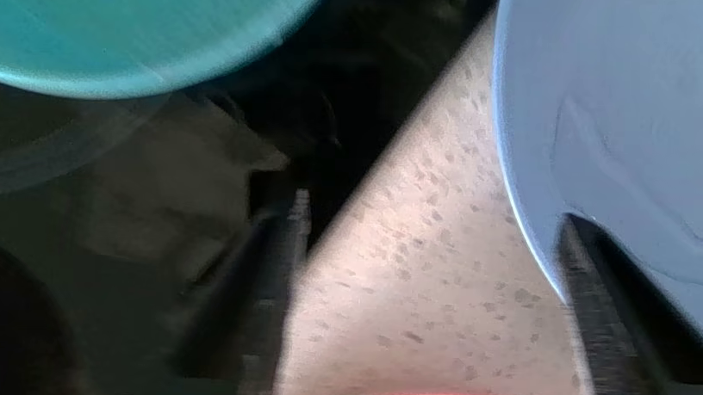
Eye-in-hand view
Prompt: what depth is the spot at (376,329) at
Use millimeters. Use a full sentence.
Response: The distance between the camera and the spot at (376,329) comes out to 185 mm.

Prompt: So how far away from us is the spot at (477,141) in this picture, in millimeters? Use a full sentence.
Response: In camera coordinates, the spot at (477,141) has a depth of 178 mm.

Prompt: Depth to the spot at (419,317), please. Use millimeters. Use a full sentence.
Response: The distance between the lens and the spot at (419,317) is 186 mm.

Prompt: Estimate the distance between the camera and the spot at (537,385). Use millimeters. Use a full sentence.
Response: Relative to the camera, the spot at (537,385) sits at a depth of 193 mm.

